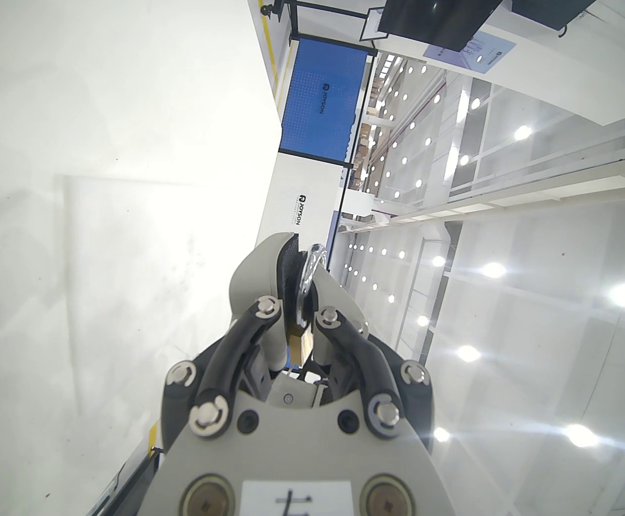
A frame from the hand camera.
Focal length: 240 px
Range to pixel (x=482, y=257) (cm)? Somewhere near 604.9 cm.
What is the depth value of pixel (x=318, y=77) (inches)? It's roughly 117.4 in from the lens.
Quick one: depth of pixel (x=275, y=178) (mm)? 3171 mm.
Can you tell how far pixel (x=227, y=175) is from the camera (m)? 0.362 m, roughly.
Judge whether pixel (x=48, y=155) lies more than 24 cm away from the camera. no
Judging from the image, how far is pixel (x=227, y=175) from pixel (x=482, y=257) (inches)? Estimated: 284.9 in.
